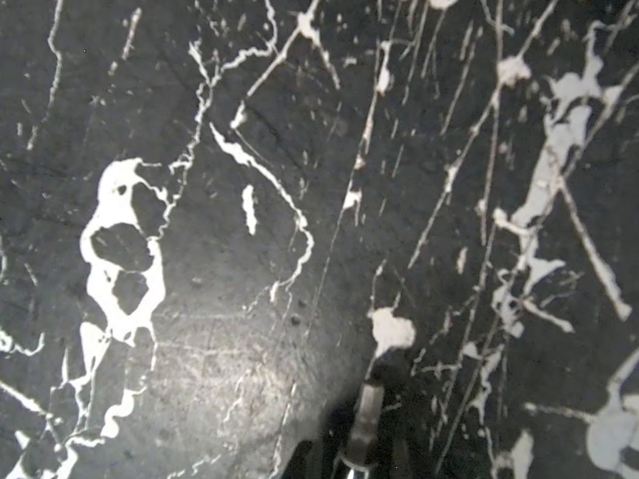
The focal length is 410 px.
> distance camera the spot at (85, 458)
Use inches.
5 in
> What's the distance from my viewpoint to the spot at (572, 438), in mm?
89 mm
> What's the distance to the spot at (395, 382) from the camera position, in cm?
10 cm
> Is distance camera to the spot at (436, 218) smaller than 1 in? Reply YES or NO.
NO
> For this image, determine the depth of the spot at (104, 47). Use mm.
111 mm
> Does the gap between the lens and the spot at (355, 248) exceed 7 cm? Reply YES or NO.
YES
